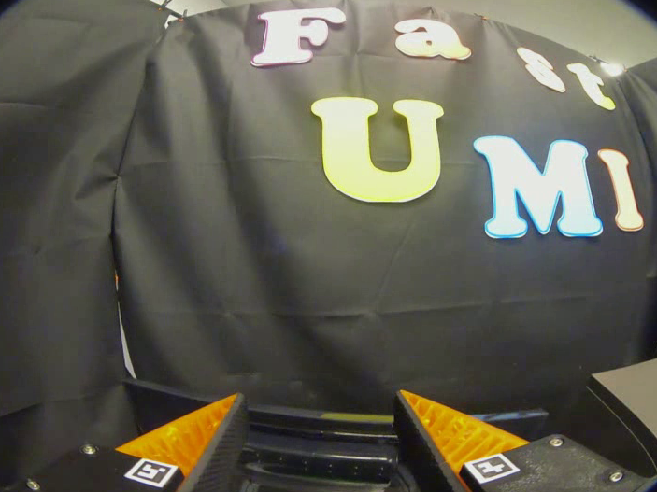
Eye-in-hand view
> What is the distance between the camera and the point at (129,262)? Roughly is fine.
57 cm
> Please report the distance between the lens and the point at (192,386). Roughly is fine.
59 cm
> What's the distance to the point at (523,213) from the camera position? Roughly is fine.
65 cm
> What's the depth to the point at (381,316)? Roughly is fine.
65 cm
